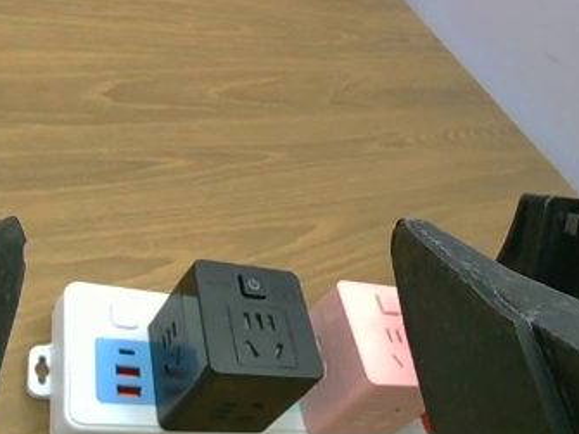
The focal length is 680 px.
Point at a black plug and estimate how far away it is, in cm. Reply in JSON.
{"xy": [232, 334], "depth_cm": 29.8}
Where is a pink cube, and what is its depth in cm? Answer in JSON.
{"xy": [365, 395], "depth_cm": 32.0}
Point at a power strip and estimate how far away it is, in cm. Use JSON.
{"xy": [97, 317], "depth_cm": 34.1}
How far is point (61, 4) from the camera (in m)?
0.57
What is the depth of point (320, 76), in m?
0.69
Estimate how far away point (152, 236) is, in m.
0.44
